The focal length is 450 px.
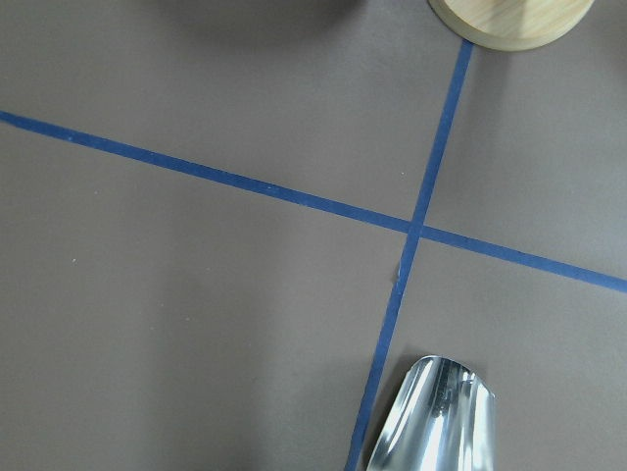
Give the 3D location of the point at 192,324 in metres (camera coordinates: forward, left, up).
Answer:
(0.363, 0.098, -0.072)

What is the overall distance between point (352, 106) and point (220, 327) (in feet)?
0.676

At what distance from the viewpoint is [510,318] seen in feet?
1.201

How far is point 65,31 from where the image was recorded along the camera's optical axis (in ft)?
1.186

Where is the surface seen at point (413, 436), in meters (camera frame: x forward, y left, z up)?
(0.344, -0.075, -0.153)

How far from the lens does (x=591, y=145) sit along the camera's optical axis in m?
0.367

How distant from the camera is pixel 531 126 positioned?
36.6 centimetres

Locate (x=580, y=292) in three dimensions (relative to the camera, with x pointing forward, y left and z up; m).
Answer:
(0.367, -0.215, -0.048)

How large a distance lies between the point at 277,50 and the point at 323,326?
0.736ft

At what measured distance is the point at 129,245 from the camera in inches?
14.26

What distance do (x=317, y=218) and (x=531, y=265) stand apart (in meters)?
0.177

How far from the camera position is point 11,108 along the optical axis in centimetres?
36.1

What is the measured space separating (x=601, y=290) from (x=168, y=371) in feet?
1.164

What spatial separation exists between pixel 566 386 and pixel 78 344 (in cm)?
39.5

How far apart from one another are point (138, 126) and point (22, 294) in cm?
16.4

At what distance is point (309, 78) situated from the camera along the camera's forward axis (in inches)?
14.32

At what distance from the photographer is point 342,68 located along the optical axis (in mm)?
364

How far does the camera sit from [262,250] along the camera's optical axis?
14.32 inches
